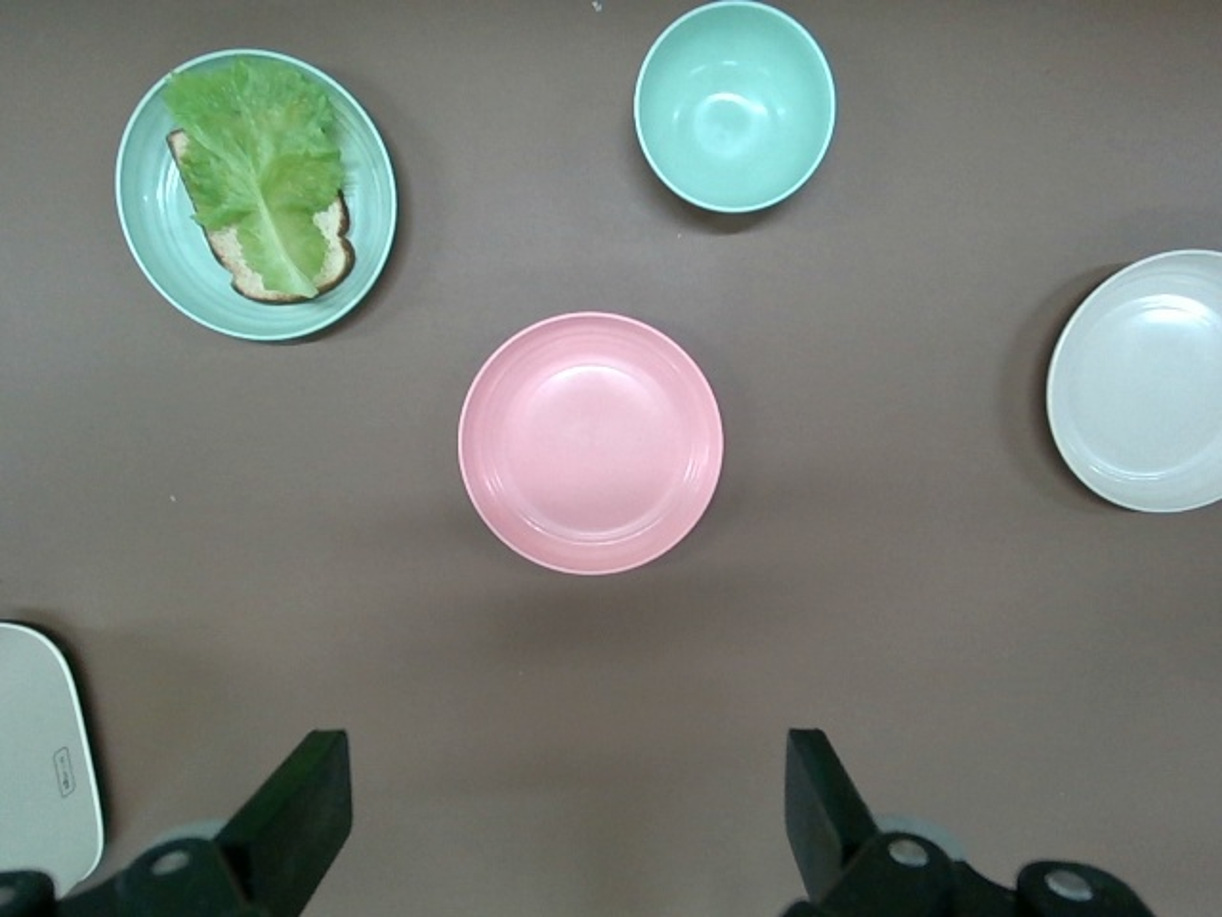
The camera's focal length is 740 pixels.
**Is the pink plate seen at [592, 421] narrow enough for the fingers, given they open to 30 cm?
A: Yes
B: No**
A

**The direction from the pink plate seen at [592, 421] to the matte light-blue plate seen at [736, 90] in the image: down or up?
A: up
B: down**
A

